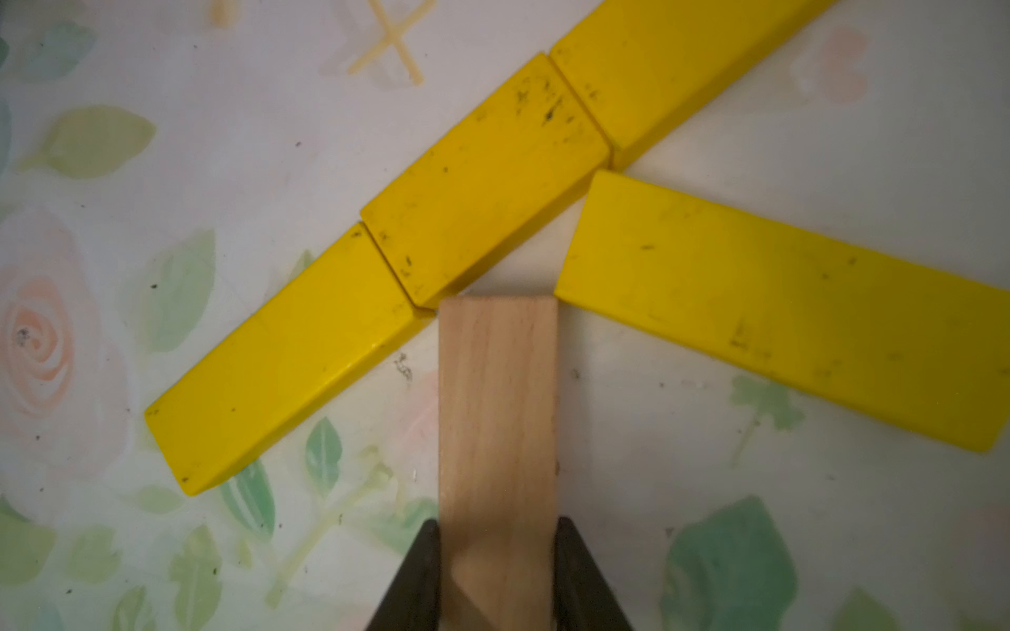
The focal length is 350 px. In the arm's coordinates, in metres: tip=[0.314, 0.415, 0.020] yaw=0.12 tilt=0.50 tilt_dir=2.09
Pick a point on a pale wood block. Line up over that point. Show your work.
Pale wood block: pixel (497, 409)
Going straight down, the gripper lands at: (497, 531)
Gap right in the image: about 0.001 m
Gap up in the image: about 0.032 m
Image right, in the arm's axes = (cos(yaw), sin(yaw)) = (cos(0.12), sin(0.12)) = (0.993, 0.120)
Image up, in the arm's axes = (-sin(yaw), cos(yaw)) = (-0.120, 0.993)
Move = gap right * image right + gap up * image up = 0.001 * (0.993, 0.120) + 0.032 * (-0.120, 0.993) = (-0.003, 0.032) m
New position = tip + move = (0.314, 0.415) + (-0.003, 0.032) = (0.311, 0.447) m
Distance to move = sqrt((-0.003)^2 + 0.032^2) = 0.032 m
Lined up before the move (within 0.02 m)? 0.032 >= 0.02, so no
